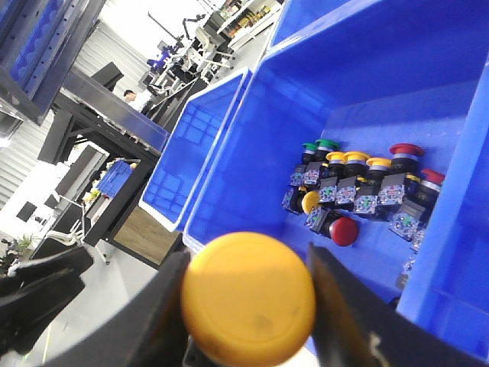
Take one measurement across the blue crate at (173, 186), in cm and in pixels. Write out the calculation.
Real size ≈ 32.2 cm
Opposite edges: (159, 220), (222, 80)
Size in pixels = √((222 - 159)² + (220 - 80)²) = 154 px
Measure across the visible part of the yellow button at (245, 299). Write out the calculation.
Real size ≈ 3.4 cm
Opposite edges: (181, 299), (314, 299)
Size in pixels = 314 - 181 = 133 px
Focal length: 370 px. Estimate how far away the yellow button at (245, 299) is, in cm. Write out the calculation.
Depth = focal length × real size / size in pixels = 370 × 3.4 / 133 = 9.5 cm
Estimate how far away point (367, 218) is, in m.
0.464
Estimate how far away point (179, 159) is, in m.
1.040
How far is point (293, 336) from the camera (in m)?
0.091
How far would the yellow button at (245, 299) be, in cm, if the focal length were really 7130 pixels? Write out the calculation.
Depth = focal length × real size / size in pixels = 7130 × 3.4 / 133 = 182.3 cm
